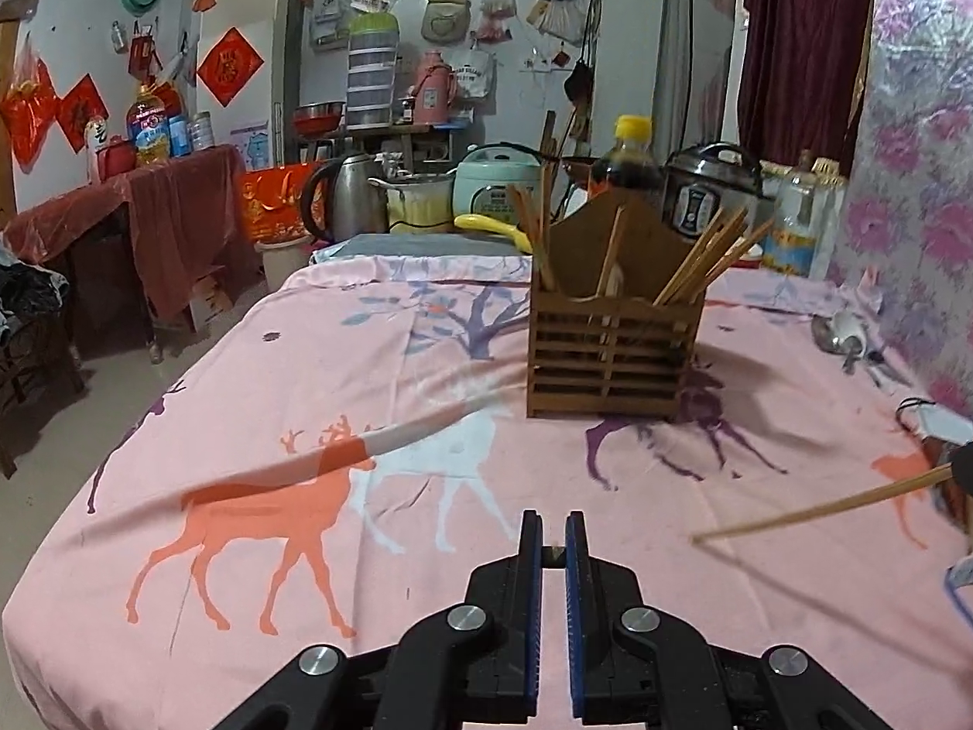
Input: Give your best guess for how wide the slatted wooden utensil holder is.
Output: approx. 14 cm
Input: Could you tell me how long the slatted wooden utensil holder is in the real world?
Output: approx. 20 cm
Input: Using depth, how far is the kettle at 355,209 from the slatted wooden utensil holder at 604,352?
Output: approx. 85 cm
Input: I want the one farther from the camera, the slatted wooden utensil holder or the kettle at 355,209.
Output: the kettle
